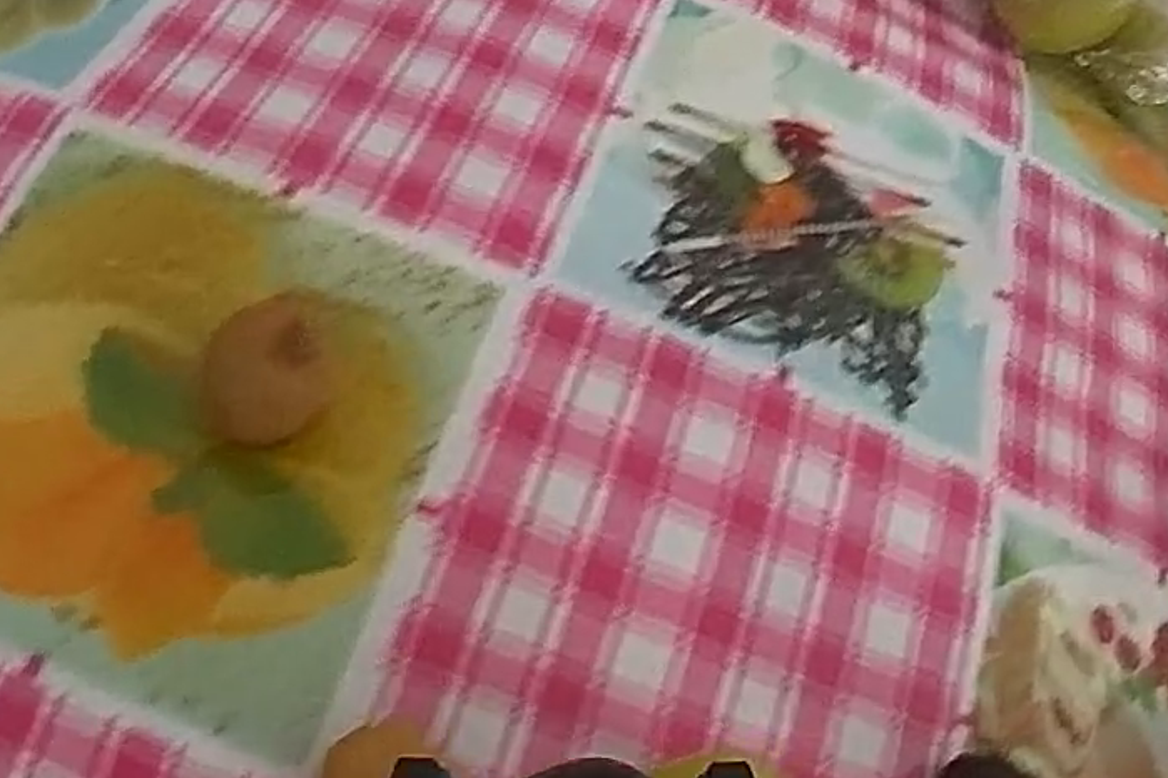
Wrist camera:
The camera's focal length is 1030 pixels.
The true width of the small brown fruit located at (268, 378) is 1 inch.
